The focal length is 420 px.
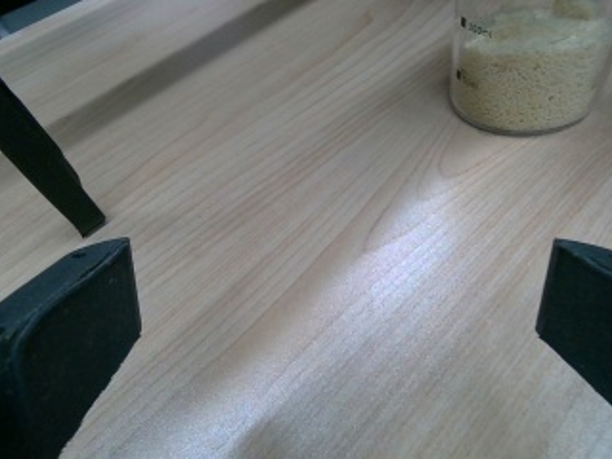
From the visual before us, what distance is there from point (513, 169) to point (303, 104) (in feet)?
0.350

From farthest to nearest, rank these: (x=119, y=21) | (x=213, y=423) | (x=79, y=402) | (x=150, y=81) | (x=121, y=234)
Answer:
(x=119, y=21) > (x=150, y=81) > (x=121, y=234) > (x=213, y=423) > (x=79, y=402)

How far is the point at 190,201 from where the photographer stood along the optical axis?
0.182m

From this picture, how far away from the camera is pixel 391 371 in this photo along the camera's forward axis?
0.117 m

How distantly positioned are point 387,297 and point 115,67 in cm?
26.9

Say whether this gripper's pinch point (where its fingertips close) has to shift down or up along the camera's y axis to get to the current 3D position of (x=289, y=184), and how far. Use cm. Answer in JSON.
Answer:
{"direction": "up", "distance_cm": 2.6}

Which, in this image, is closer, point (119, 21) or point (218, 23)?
point (218, 23)

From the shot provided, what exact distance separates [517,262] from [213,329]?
0.328 feet

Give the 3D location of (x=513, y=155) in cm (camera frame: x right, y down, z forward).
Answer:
(8.0, -2.9, 16.2)

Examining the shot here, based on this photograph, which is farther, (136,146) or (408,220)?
(136,146)

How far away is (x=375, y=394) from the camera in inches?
4.46

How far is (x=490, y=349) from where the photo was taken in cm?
11.6

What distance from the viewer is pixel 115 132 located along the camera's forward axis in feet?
0.765

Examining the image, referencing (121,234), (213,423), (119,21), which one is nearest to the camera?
(213,423)

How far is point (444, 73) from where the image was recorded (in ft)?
0.685

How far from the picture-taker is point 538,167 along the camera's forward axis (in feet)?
0.512

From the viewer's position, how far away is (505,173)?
0.516 feet

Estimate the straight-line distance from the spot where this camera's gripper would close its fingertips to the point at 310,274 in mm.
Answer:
33

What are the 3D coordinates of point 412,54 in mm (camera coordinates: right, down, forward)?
(58, -95, 227)

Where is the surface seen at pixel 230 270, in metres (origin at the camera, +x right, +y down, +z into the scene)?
(-0.028, 0.015, 0.152)

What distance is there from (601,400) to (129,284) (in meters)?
0.113

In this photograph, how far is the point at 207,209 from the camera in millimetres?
176

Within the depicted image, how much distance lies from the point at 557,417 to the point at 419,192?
0.085m

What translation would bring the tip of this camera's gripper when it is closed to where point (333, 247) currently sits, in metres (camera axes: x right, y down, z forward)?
(0.003, 0.000, 0.037)

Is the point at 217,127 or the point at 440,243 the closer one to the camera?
the point at 440,243

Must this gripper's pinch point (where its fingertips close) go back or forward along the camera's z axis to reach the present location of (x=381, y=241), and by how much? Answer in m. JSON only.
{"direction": "forward", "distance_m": 0.034}

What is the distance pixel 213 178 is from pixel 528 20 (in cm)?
13.5
